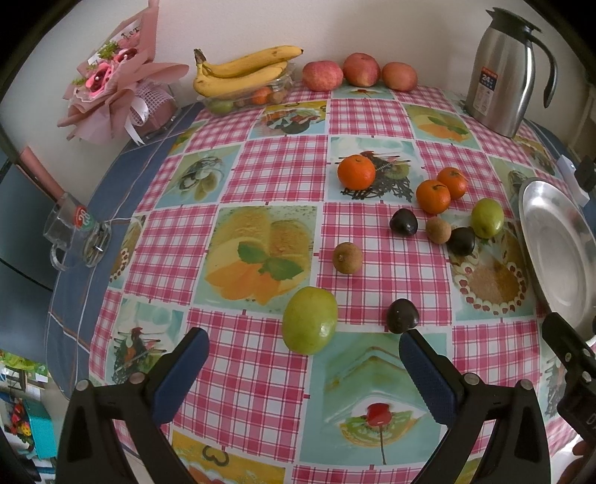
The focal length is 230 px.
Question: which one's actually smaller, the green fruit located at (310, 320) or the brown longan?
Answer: The brown longan

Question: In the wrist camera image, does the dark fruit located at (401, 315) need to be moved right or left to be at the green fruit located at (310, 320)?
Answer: Left

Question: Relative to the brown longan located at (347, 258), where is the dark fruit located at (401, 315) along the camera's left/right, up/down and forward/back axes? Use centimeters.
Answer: 3.8cm right, 4.3cm down and 2.3cm back

